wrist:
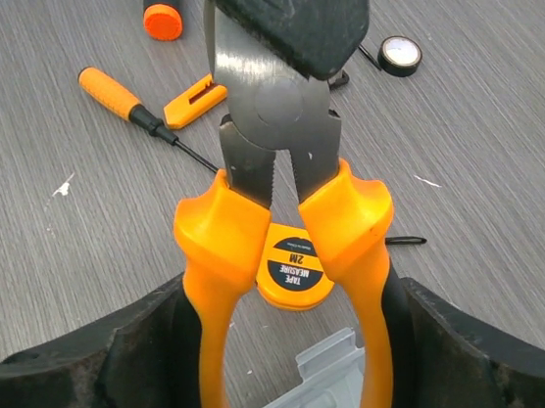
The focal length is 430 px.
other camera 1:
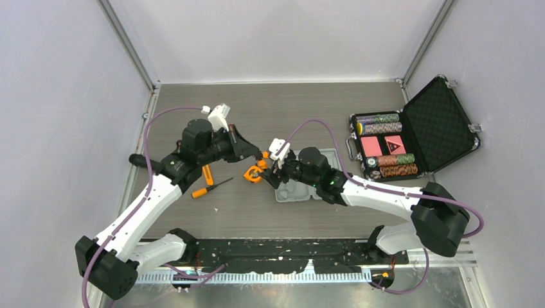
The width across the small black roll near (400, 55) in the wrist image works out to thirty-nine millimetres.
